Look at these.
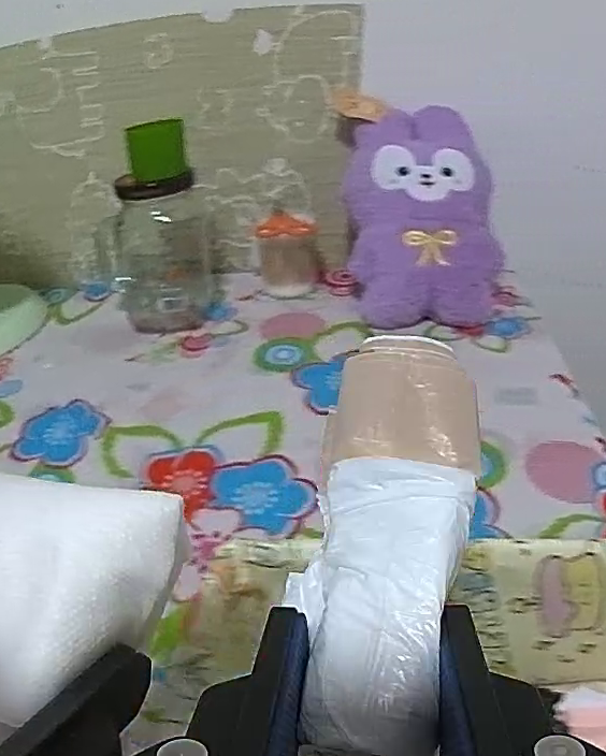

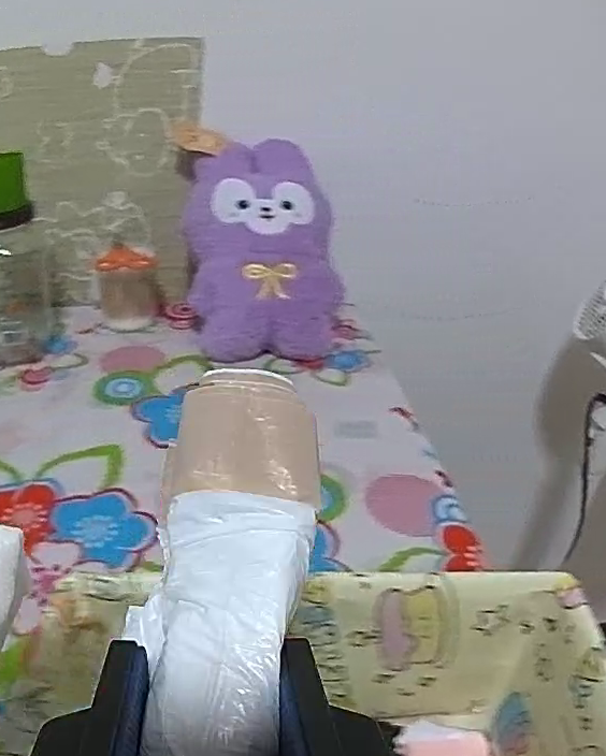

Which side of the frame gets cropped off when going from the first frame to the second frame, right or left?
Left.
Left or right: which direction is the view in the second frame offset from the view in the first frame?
Right.
